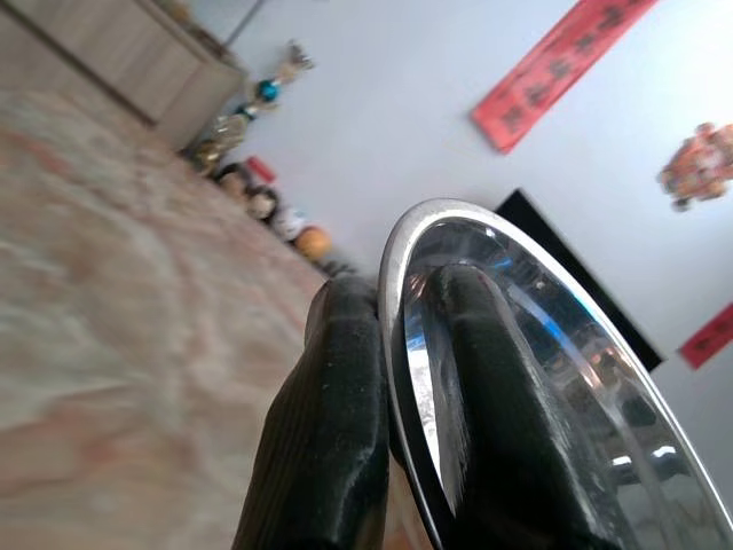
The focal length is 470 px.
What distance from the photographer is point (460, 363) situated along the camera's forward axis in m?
0.068

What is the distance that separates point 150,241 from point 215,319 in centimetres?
11.3

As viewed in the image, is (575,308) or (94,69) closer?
(575,308)

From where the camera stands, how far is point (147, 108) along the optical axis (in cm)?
90.3

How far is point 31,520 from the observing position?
0.206m

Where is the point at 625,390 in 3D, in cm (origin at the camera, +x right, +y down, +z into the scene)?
(10.0, 4.4, 18.2)

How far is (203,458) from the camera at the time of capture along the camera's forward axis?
0.311m

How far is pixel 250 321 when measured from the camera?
0.528 m

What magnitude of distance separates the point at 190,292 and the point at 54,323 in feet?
0.569

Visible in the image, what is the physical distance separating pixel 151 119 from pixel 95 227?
1.886 feet

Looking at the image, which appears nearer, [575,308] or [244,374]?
[575,308]

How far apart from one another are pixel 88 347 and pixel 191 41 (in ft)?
2.500

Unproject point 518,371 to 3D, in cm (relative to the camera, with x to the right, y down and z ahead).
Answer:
(2.0, 1.3, 6.3)

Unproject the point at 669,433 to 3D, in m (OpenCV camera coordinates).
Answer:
(0.112, 0.058, 0.174)

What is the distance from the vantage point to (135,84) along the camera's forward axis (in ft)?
2.903

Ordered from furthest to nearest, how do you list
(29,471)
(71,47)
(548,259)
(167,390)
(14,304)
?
(71,47) > (167,390) > (14,304) > (29,471) > (548,259)

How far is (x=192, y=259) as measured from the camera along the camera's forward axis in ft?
1.754

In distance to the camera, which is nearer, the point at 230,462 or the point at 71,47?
the point at 230,462

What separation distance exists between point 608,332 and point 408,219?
11.0cm

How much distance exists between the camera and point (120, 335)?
342 millimetres

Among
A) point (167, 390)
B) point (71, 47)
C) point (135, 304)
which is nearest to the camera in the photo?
point (167, 390)

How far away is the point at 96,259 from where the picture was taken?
0.395 m

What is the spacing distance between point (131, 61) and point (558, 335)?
0.965 metres
